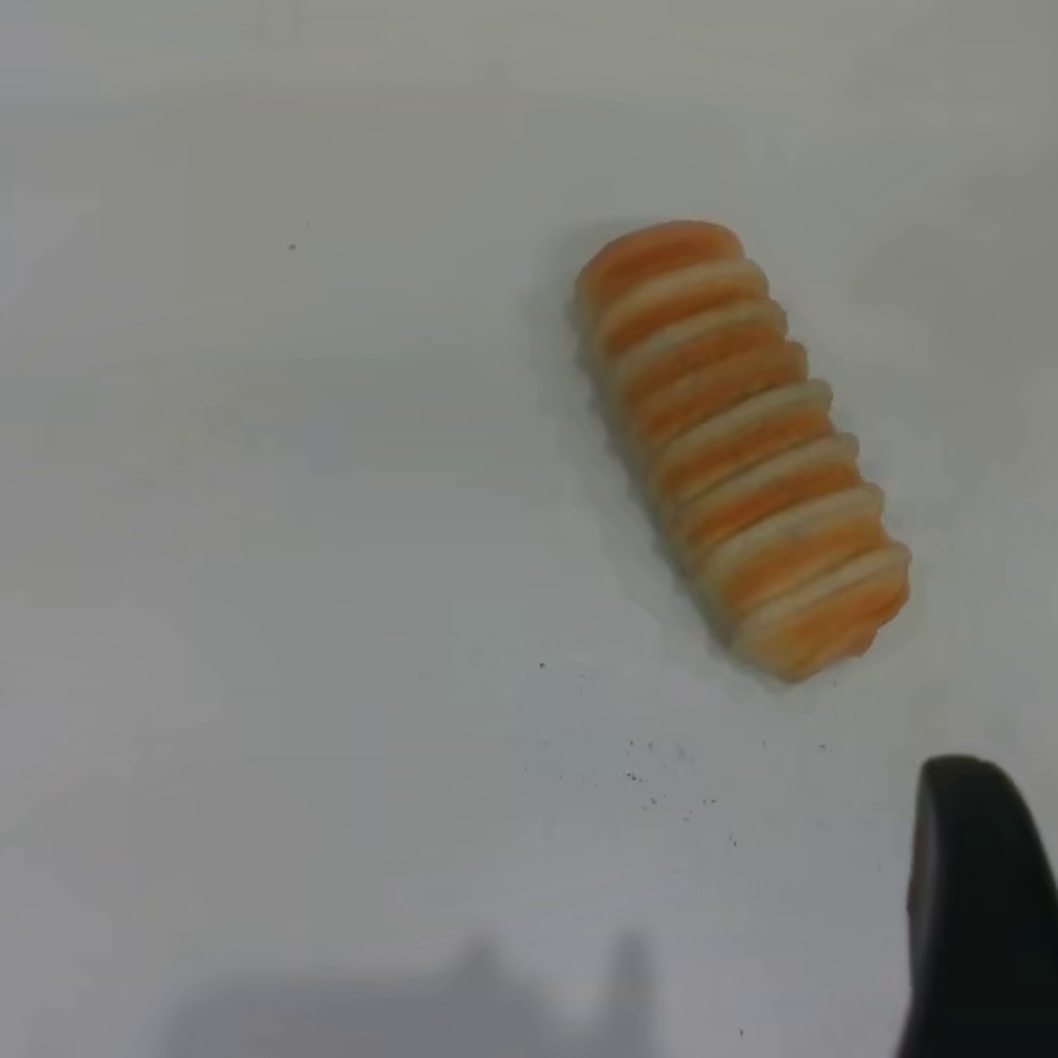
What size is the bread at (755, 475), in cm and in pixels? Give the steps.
Physical size: about 12.7 cm
Edge pixels: (638, 231), (843, 658)
Size in pixels = sqrt((843 - 638)^2 + (658 - 231)^2) = 474 px
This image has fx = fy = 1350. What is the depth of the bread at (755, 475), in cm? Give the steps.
Depth = focal length * physical size / size in pixels = 1350 * 12.7 / 474 = 36.2 cm
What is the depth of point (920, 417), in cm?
41.1
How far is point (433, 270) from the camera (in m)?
0.396
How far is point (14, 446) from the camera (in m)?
0.351
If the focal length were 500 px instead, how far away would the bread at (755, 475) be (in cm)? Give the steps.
Depth = focal length * physical size / size in pixels = 500 * 12.7 / 474 = 13.4 cm
